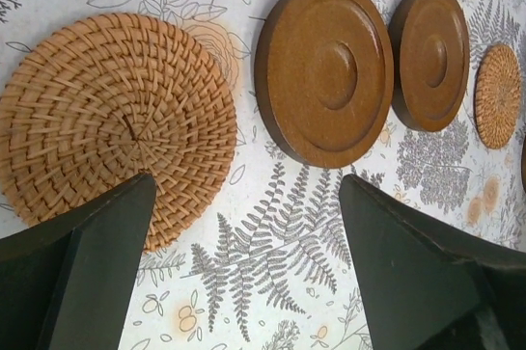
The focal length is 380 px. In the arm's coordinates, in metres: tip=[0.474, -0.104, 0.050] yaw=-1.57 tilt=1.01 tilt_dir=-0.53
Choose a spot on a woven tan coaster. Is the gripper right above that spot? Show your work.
Woven tan coaster: pixel (99, 119)
Spot straight below the gripper: (206, 171)
Gap right in the image ≈ -0.046 m
Gap up in the image ≈ 0.025 m
Image right, in the arm's axes = (cos(yaw), sin(yaw)) = (cos(-1.57), sin(-1.57)) = (0.001, -1.000)
Image up, in the arm's axes = (-sin(yaw), cos(yaw)) = (1.000, 0.001)
Move = gap right · image right + gap up · image up = -0.046 · (0.001, -1.000) + 0.025 · (1.000, 0.001) = (0.025, 0.046) m
Goal = tip + move = (0.474, -0.104) + (0.025, 0.046) = (0.499, -0.058) m
Distance to move = √(0.025² + 0.046²) = 0.052 m
Lined up (within 0.02 m)? 0.052 ≥ 0.02, so no
